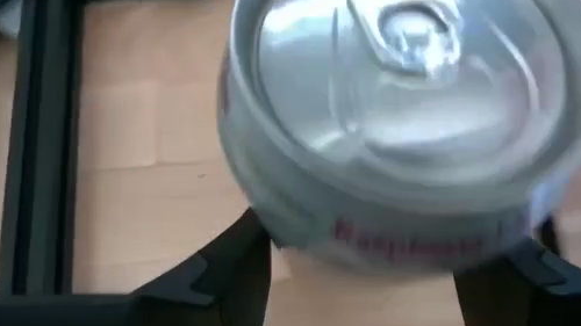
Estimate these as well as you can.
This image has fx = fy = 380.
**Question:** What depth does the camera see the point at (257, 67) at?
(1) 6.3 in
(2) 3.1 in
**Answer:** (2) 3.1 in

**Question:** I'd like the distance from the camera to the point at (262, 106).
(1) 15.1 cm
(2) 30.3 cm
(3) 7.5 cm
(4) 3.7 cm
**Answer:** (3) 7.5 cm

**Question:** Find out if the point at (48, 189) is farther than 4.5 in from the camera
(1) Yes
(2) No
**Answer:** (1) Yes

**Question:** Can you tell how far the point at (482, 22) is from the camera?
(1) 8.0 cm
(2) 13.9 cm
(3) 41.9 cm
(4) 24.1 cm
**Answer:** (1) 8.0 cm

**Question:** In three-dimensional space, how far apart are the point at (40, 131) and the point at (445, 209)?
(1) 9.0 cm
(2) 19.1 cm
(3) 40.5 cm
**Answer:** (2) 19.1 cm

